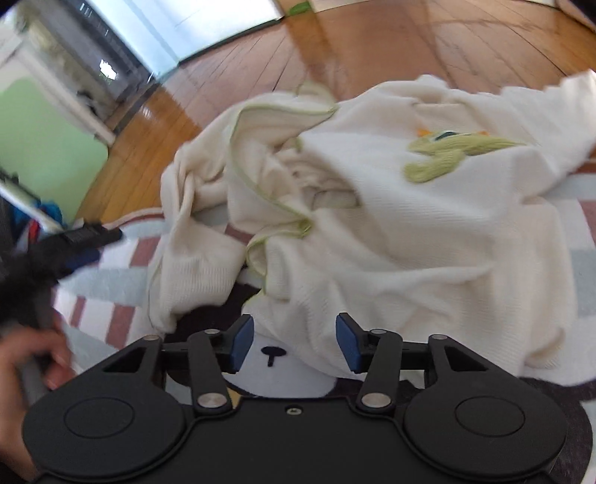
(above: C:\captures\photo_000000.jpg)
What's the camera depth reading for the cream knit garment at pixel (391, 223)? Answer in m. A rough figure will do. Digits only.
0.21

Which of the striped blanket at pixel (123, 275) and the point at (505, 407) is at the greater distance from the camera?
striped blanket at pixel (123, 275)

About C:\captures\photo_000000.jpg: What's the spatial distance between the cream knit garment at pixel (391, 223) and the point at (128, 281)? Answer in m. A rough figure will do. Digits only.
0.38

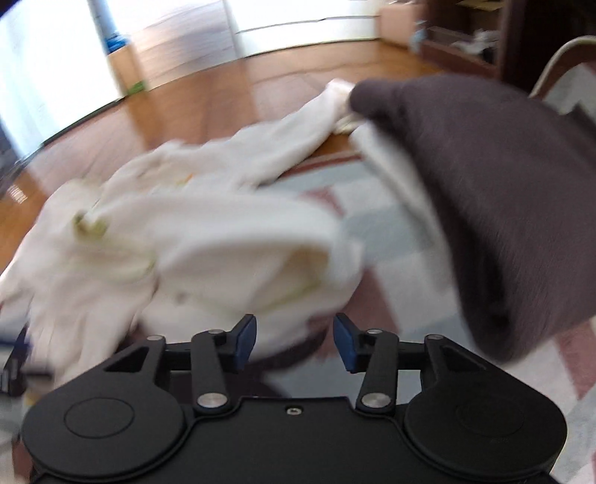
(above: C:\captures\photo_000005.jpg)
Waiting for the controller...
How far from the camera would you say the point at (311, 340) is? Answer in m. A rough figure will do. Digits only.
0.21

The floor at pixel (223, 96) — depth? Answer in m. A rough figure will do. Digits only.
0.65

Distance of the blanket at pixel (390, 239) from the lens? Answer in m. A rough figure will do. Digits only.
0.25

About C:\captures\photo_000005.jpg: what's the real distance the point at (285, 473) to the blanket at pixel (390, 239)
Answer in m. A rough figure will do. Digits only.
0.24

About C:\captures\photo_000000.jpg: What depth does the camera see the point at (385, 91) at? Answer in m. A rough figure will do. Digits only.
0.29

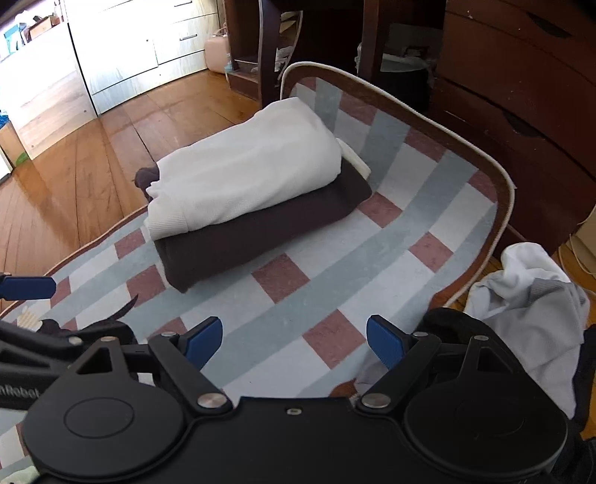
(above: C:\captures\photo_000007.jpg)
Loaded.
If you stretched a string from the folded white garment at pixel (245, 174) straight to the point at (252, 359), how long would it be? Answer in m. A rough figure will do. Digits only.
0.25

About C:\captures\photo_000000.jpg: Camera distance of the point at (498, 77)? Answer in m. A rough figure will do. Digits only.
0.29

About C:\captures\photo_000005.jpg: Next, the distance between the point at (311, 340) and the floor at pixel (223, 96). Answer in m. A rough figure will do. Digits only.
0.70

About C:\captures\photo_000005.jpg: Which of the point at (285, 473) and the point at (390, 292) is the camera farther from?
point at (390, 292)

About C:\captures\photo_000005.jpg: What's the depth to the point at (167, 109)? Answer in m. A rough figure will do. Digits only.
0.71

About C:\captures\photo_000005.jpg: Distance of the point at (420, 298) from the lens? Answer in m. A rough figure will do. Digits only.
0.21

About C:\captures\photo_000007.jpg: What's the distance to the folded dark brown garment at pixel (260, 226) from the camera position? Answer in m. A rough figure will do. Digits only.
0.38

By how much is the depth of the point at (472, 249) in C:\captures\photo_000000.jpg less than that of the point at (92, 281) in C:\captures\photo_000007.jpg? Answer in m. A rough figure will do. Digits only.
0.25

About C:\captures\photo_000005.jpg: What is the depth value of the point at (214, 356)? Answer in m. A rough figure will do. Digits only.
0.08

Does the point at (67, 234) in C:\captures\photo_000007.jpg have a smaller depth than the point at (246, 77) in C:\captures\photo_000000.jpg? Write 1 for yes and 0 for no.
1

